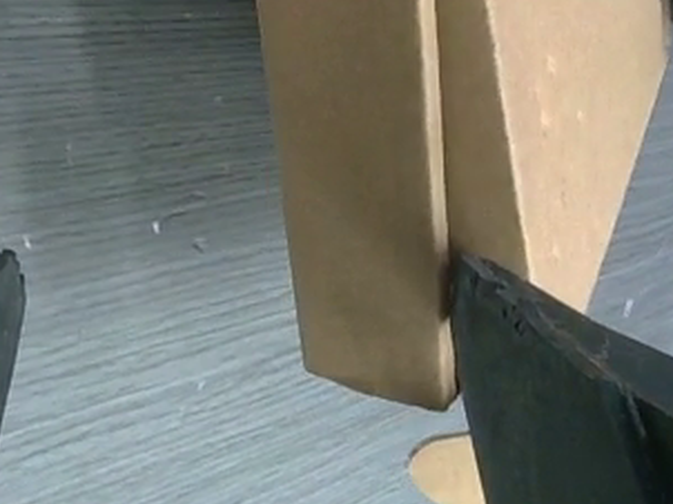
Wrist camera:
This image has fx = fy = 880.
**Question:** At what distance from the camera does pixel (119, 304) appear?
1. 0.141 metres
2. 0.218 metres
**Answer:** 2

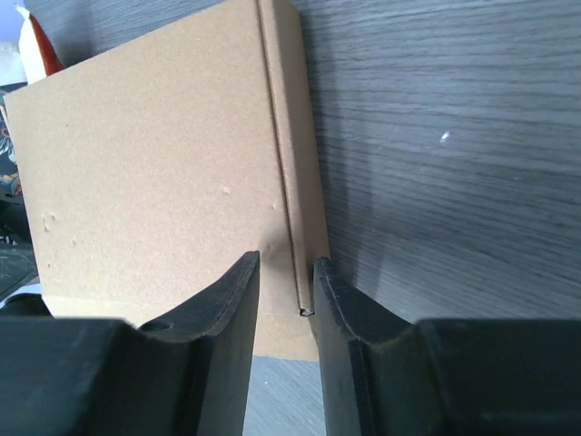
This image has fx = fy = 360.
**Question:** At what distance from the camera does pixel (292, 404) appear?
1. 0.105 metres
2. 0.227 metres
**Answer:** 2

